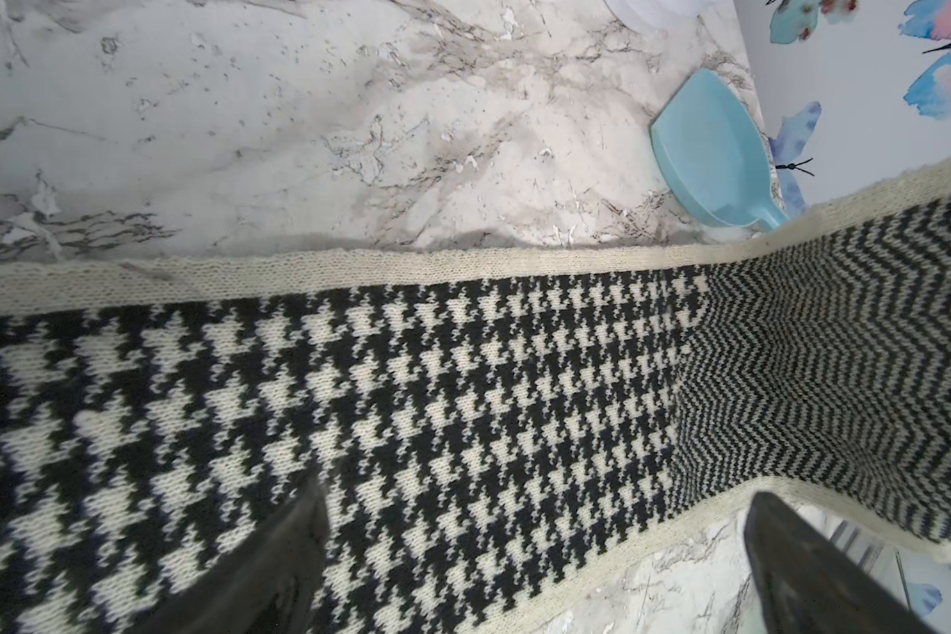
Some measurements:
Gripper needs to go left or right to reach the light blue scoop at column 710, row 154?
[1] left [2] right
2

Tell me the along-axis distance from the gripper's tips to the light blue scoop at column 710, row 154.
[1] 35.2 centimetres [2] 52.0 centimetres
1

